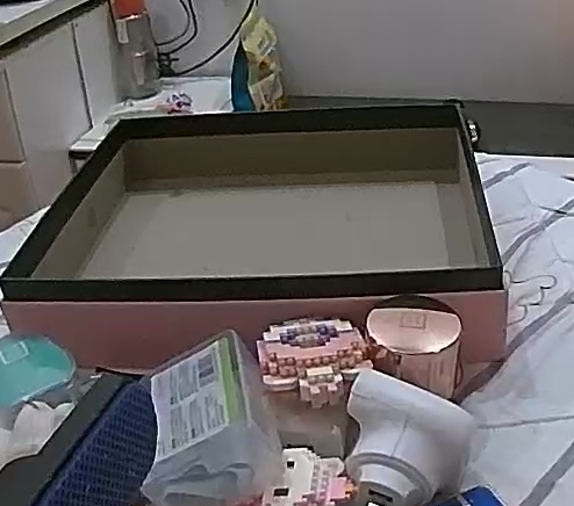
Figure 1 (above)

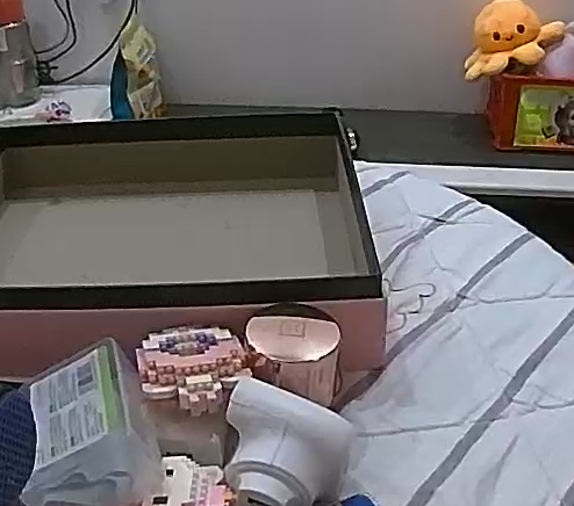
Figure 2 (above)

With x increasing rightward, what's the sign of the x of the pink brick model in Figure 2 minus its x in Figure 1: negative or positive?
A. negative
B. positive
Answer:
A. negative
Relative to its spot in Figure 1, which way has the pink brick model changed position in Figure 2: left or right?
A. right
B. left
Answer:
B. left
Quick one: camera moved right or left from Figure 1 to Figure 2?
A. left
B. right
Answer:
B. right
